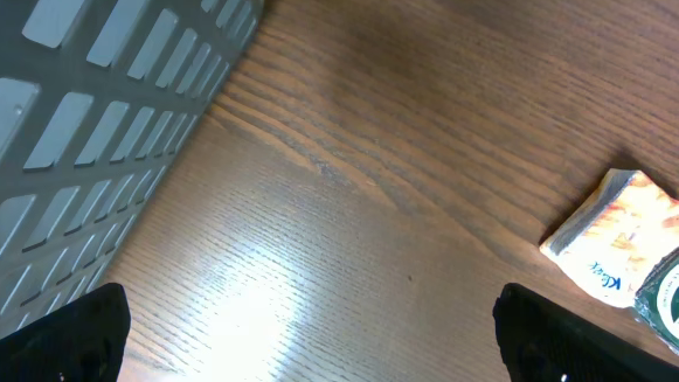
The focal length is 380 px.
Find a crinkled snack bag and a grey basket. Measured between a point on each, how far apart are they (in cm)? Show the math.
Crinkled snack bag: at (617, 236), depth ≈ 23.3 cm
Grey basket: at (88, 48), depth ≈ 11.5 cm
Offset in the image plane ≈ 27.0 cm
Depth offset = 23.3 - 11.5 = 11.8 cm
Distance = √(offset in the image plane² + depth offset²) = √(27.0² + 11.8²) = 29.5 cm
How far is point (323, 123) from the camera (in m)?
0.27
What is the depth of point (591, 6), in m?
0.26
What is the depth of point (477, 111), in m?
0.26
